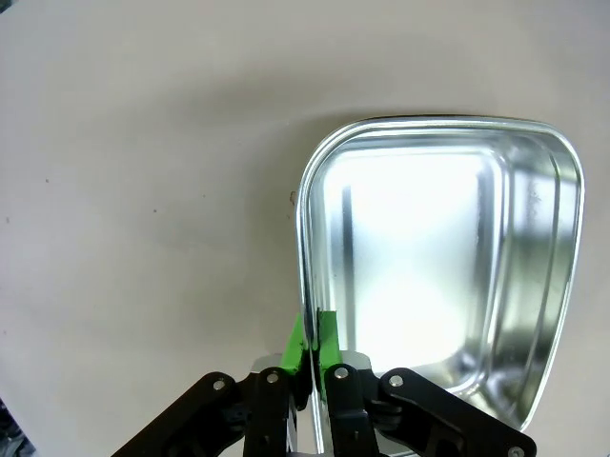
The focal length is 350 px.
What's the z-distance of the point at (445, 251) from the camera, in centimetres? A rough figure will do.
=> About 18 cm
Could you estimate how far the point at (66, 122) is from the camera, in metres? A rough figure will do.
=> About 0.15 m
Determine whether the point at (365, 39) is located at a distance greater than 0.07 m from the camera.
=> Yep
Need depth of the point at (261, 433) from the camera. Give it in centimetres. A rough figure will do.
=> About 8 cm
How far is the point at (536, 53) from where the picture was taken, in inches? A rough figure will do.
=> About 6 in
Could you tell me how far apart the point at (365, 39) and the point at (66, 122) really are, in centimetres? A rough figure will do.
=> About 17 cm
